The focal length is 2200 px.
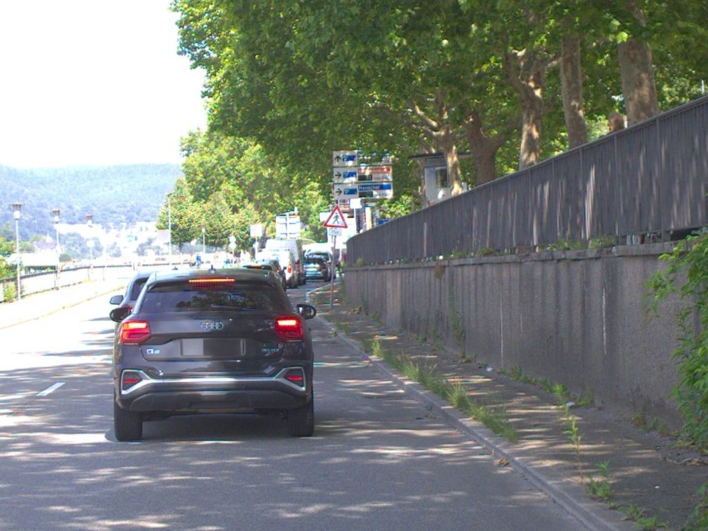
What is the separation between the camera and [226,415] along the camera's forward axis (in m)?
18.9

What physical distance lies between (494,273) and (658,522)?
1897 cm

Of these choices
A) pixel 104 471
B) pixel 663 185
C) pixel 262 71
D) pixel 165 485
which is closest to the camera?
pixel 165 485

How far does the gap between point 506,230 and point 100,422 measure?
9.57 m

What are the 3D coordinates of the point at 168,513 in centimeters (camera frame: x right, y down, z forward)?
(-116, 155, 1378)

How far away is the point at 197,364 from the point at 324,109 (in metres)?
53.2

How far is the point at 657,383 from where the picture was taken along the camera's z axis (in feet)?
58.3

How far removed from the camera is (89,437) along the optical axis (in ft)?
66.5

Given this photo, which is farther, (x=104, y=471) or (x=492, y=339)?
(x=492, y=339)

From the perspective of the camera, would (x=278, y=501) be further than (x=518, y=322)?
No

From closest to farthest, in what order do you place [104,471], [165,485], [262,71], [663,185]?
[165,485], [104,471], [663,185], [262,71]

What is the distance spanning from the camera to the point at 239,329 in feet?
61.1

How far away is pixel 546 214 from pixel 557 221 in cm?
104

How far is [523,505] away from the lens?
13.9m

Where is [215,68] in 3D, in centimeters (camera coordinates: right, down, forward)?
(-484, -679, 7660)

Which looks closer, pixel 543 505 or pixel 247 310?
pixel 543 505

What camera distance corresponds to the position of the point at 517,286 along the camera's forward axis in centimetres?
2765

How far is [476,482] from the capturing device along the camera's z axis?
15346 millimetres

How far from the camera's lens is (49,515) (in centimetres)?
1382

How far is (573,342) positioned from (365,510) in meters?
9.02

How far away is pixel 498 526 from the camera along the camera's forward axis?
42.0 ft

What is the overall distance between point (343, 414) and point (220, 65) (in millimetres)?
53259

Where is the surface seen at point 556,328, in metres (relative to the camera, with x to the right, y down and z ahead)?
(2.20, 0.68, 24.02)
